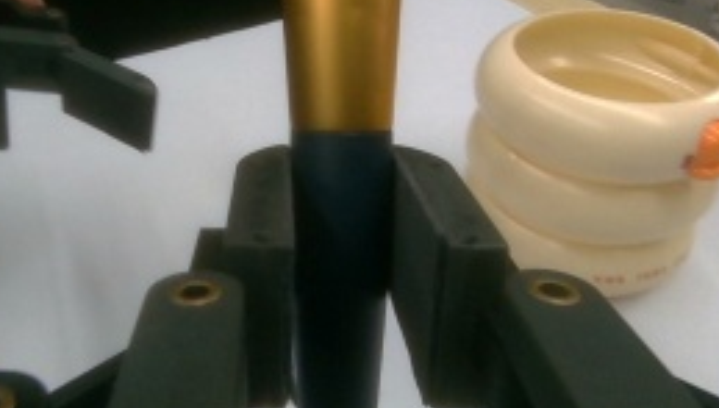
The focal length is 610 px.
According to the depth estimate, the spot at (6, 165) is 346 mm from the camera.
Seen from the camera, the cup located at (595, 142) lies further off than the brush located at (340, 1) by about 150 mm.
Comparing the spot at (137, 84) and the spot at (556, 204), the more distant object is the spot at (556, 204).
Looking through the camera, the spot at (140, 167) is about 346 mm away.
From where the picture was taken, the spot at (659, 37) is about 282 mm away.
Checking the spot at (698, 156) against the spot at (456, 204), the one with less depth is the spot at (456, 204).
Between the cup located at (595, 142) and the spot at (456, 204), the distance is 165 mm.
